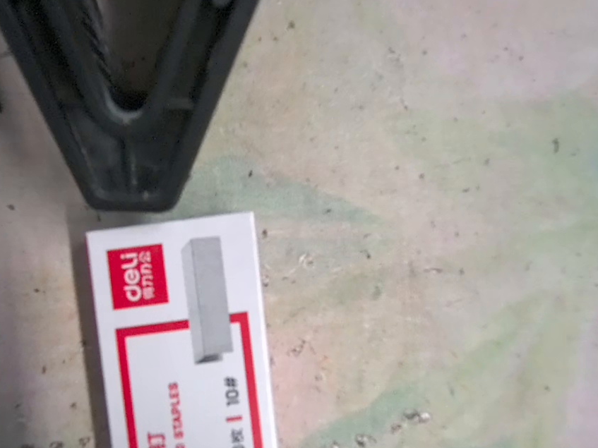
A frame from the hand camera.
1. Give me the range from the camera to the spot at (x=450, y=415). No need to be exact.
around 0.10 metres
2. How far would I have to move to get from the spot at (x=547, y=187) to the spot at (x=344, y=7) in a straight line? No need to be exact.
around 0.06 metres
3. Which is at a greater distance from the camera, the spot at (x=434, y=35) or the spot at (x=229, y=305)?
the spot at (x=434, y=35)
4. Estimate the distance between the camera and the spot at (x=547, y=187). No need to be exact.
around 0.12 metres
5. What is the depth value of the spot at (x=344, y=7)? No need to be exact.
around 0.11 metres
6. Compute the depth of the spot at (x=92, y=344) in camera coordinates. No need to be exact.
around 0.09 metres
7. How much distance separates the camera from the spot at (x=466, y=444)? No need to be exact.
around 0.10 metres
